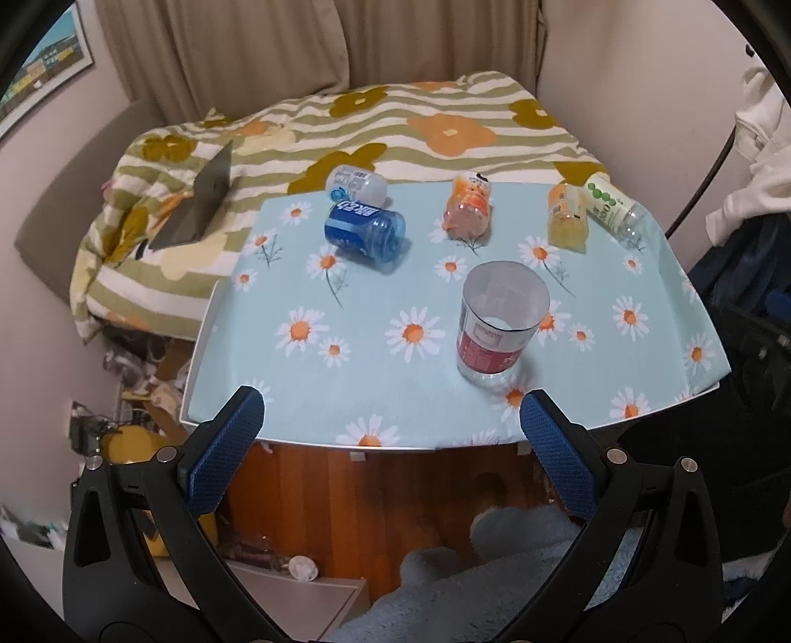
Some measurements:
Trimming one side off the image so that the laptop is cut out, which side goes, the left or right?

left

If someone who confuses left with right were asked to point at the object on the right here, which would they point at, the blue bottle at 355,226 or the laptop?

the laptop

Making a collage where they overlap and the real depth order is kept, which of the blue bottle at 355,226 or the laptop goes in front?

the blue bottle

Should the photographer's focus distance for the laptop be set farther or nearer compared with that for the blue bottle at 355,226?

farther

